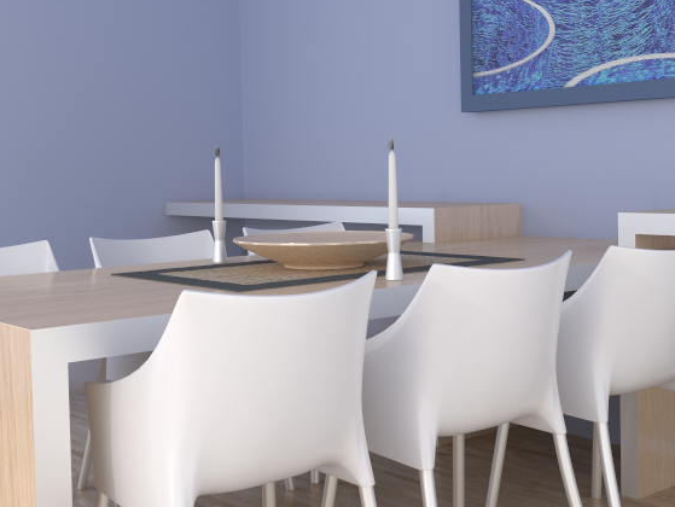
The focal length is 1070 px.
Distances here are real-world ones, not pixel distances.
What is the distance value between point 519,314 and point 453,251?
1100 millimetres

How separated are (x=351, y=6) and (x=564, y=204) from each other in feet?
4.73

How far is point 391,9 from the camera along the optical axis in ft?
14.8

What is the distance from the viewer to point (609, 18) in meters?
3.59

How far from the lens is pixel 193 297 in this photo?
5.91ft

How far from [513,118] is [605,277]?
5.14 ft

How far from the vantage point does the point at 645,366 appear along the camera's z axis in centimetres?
267

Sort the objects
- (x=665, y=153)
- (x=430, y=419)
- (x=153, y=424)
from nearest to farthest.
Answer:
(x=153, y=424) < (x=430, y=419) < (x=665, y=153)

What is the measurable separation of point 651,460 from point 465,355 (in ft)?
4.09

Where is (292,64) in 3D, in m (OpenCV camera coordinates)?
(-0.21, -0.90, 5.06)

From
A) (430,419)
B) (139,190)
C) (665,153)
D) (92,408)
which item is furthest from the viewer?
(139,190)

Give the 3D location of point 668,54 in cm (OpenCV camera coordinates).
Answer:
(106, -64, 343)

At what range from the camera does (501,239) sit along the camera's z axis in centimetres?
385

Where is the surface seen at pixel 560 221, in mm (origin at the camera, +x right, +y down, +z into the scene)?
(812, -117, 3903)

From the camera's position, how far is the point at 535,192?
13.1 ft

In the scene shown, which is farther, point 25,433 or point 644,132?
point 644,132

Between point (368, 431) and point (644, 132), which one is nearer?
point (368, 431)

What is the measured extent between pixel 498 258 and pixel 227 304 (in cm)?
138

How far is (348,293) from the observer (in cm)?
197

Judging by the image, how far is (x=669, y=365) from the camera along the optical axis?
274cm

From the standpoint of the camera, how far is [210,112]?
528 cm

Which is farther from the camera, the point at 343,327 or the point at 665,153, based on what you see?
the point at 665,153

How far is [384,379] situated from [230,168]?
3.21m
